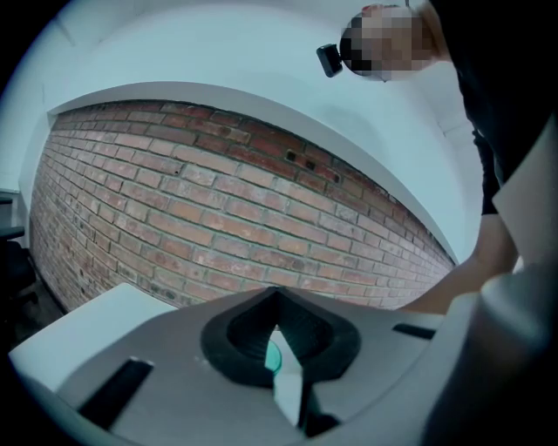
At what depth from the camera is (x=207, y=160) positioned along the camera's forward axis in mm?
368

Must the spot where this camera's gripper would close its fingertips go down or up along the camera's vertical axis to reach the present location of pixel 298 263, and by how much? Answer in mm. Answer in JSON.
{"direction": "down", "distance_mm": 84}

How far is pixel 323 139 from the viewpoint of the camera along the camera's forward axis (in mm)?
360

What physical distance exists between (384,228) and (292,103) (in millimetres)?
640

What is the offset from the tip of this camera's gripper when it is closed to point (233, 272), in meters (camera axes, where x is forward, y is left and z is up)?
(0.276, 0.146, -0.101)

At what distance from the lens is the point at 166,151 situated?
13.12 inches

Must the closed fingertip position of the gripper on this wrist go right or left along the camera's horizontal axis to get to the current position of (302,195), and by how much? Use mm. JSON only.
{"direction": "right", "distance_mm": 78}

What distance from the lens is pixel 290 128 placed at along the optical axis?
359 millimetres

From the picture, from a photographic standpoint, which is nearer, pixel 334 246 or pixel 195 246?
pixel 195 246

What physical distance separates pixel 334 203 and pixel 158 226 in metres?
0.608

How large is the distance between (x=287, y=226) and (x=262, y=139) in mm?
309

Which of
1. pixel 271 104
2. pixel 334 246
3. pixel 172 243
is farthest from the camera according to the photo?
pixel 334 246

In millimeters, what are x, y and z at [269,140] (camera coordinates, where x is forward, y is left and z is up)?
(409, 26, 284)

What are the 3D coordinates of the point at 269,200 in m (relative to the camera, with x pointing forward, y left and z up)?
(0.412, 0.024, 0.071)

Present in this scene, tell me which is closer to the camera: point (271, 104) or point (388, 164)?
point (271, 104)

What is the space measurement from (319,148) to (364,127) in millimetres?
175

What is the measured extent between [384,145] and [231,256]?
64.3 cm

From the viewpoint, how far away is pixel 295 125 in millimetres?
340

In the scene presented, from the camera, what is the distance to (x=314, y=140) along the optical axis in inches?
14.91

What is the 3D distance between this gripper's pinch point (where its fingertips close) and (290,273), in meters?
0.340

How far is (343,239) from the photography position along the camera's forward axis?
1.553ft

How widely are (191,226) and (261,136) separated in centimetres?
37.4

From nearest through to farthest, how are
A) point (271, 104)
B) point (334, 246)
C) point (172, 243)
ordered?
point (271, 104), point (172, 243), point (334, 246)

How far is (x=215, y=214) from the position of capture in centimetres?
37.6

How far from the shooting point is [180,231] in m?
0.351

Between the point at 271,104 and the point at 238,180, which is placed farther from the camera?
the point at 238,180

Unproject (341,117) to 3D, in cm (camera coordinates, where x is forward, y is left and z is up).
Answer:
(31.1, -19.3, 32.0)
